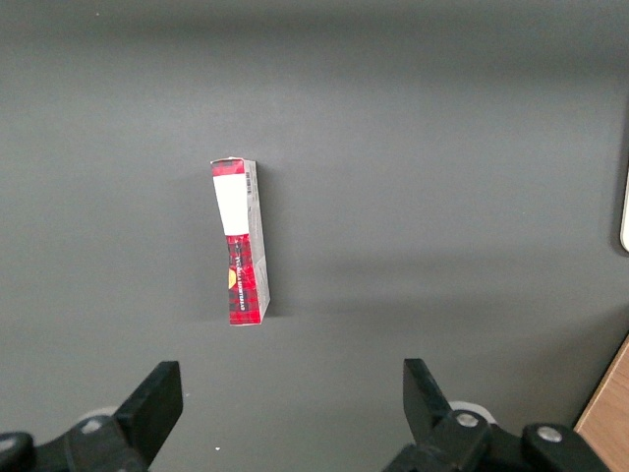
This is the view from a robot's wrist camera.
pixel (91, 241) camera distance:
20.8 inches
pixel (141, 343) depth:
22.2 inches
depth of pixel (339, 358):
22.5 inches
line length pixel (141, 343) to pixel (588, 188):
26.5 inches
